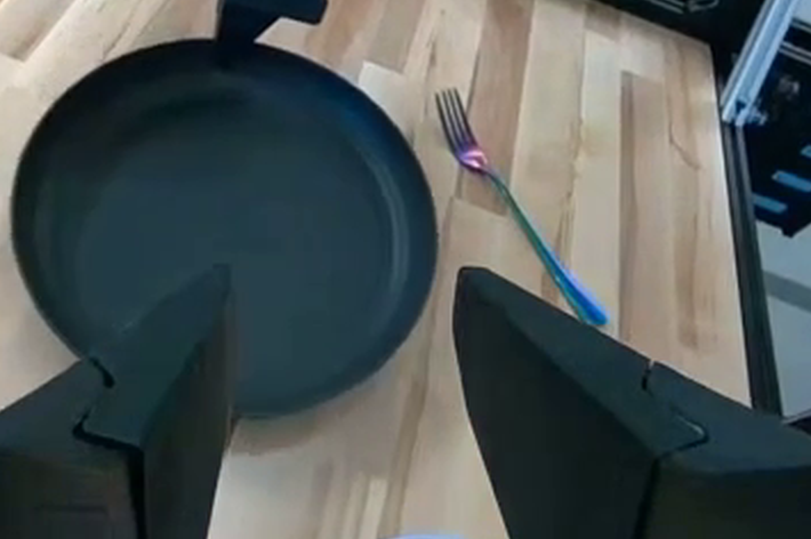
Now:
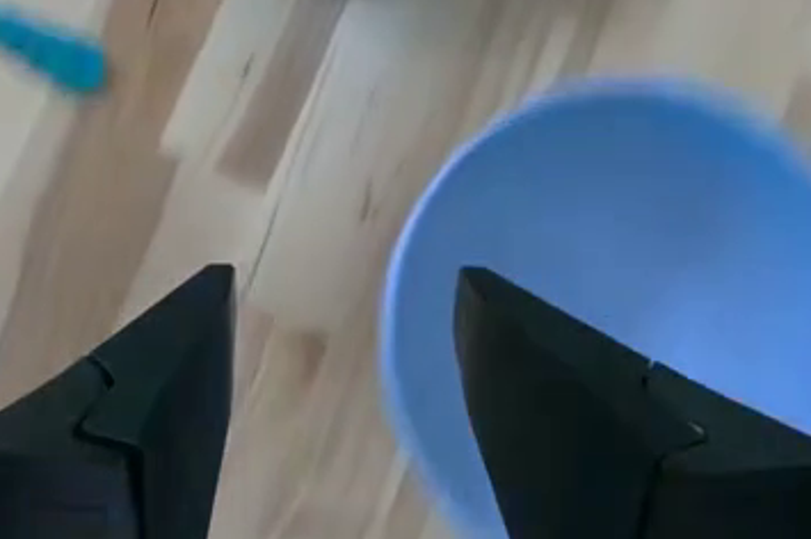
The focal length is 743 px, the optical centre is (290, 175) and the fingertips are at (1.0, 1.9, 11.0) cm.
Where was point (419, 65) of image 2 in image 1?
[275, 517]
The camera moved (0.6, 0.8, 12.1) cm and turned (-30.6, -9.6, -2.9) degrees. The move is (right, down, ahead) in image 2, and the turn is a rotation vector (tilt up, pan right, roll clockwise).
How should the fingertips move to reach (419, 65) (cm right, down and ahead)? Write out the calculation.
Same point in image 1: (275, 517)
Lens distortion: small, but the parallax is too slight for a reliable depth
Estimated depth ≈ 28.8 cm
Right of the camera = (x − centre x) × depth / focal length = (419 − 290) × 28.8 / 743 = 5.0 cm
Down from the camera = (y − centre y) × depth / focal length = (65 − 175) × 28.8 / 743 = -4.3 cm
Offset = (right, down, depth) − fingertips = (5.0, -4.3, 28.8) − (1.0, 1.9, 11.0) = (4.0, -6.2, 17.8) cm
Would closing now pinch that exact spot? no
